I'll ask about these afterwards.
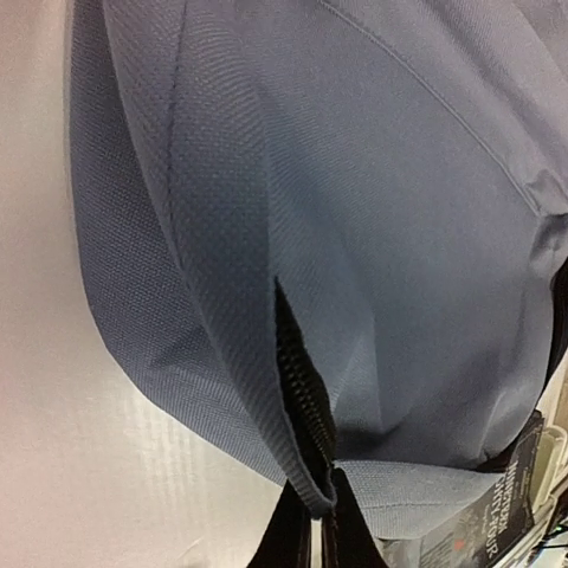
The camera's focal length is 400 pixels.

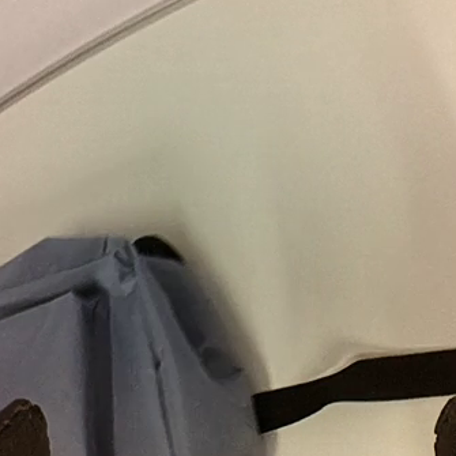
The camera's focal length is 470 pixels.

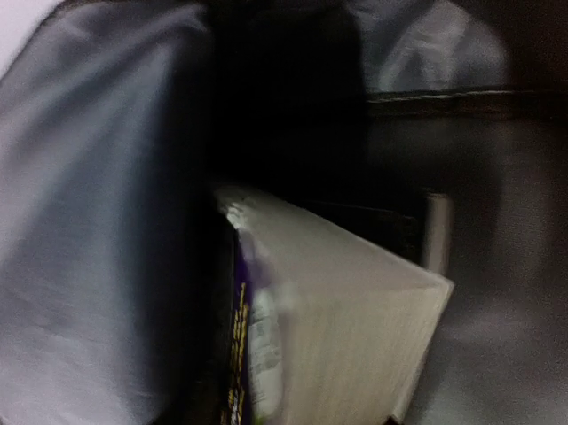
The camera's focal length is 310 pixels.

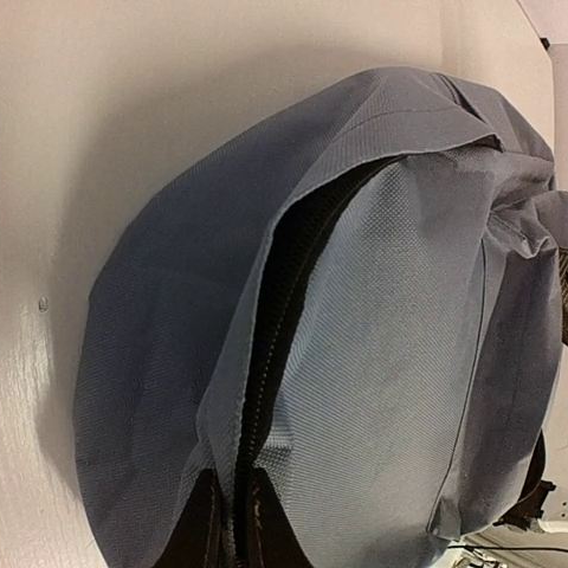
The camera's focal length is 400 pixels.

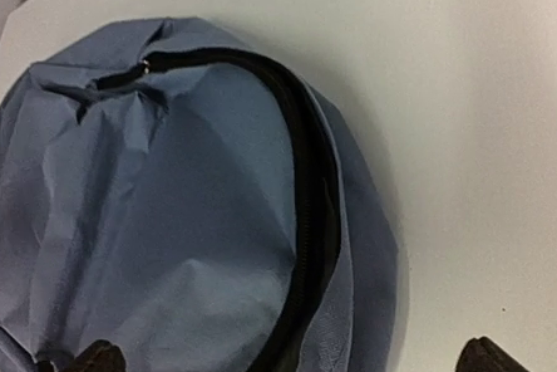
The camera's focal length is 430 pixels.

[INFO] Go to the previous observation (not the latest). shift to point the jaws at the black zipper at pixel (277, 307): 0.8 cm right, then 4.5 cm up.
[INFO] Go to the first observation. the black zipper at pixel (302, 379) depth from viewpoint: 8.8 cm.
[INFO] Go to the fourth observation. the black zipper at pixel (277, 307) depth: 8.3 cm.
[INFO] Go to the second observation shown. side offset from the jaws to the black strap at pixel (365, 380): 6.5 cm right.
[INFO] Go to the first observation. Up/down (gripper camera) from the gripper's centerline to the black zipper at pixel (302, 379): Up.
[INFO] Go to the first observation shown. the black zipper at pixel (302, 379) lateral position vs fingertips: 0.5 cm left.
